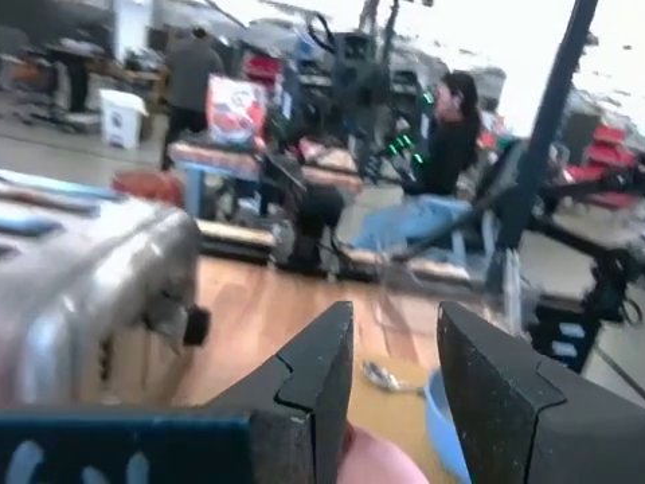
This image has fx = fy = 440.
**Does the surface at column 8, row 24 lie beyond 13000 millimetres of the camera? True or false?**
False

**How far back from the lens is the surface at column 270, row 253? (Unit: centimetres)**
82.3 centimetres

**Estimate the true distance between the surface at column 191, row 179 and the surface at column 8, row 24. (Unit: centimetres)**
481.9 centimetres

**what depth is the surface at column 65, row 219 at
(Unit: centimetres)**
34.1 centimetres

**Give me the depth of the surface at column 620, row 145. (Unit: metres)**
4.537 metres

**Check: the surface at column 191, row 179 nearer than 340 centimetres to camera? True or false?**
True

